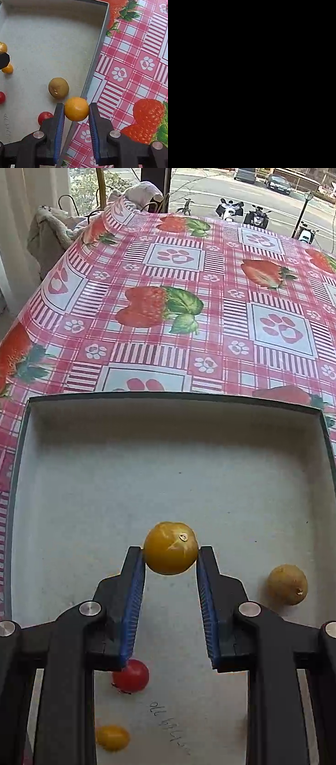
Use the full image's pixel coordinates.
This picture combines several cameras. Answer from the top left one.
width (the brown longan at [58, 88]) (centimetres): 3
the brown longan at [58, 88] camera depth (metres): 0.17
